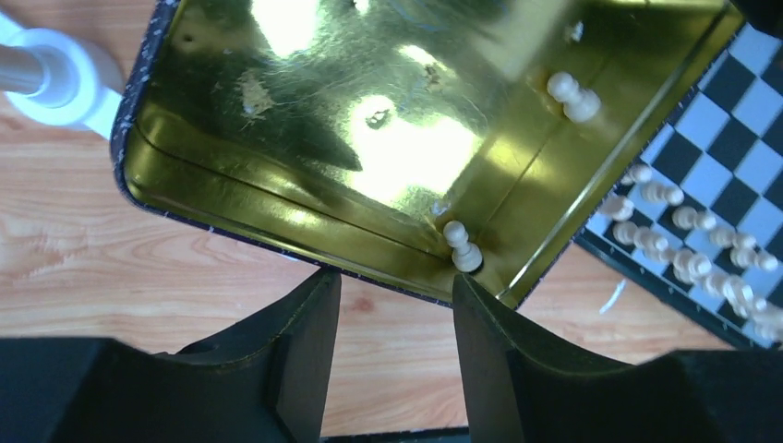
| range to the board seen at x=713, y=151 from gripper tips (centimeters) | 29.4 |
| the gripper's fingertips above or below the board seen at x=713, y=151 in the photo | below |
